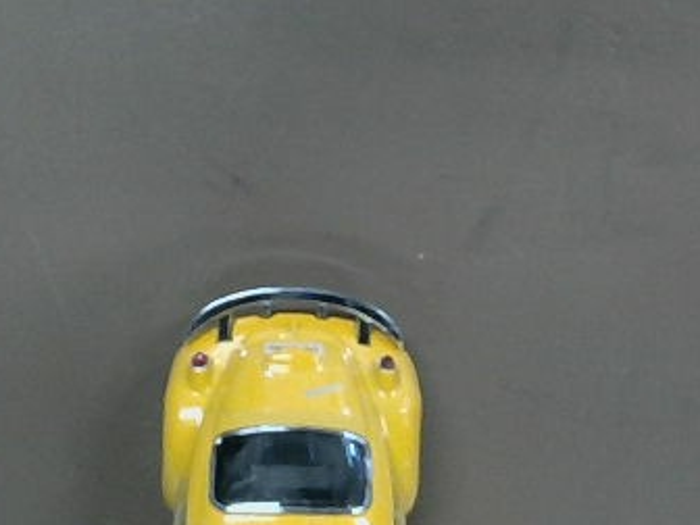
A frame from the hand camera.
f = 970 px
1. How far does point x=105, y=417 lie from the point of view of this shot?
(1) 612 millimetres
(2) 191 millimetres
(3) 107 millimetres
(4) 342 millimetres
(2) 191 millimetres
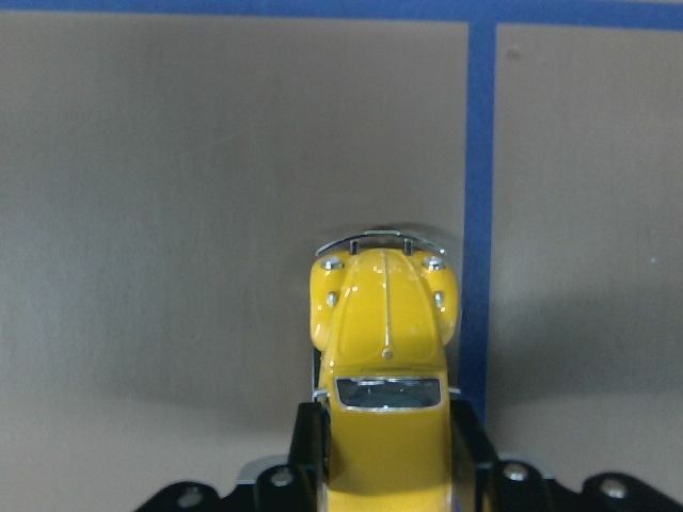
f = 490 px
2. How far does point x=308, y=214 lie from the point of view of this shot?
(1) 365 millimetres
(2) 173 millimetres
(2) 173 millimetres
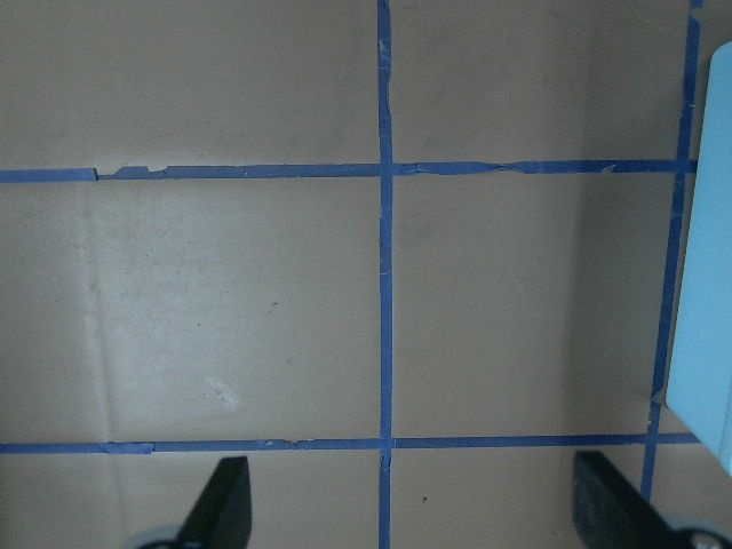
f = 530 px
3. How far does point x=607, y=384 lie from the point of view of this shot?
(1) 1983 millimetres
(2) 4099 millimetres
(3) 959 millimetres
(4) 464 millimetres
(4) 464 millimetres
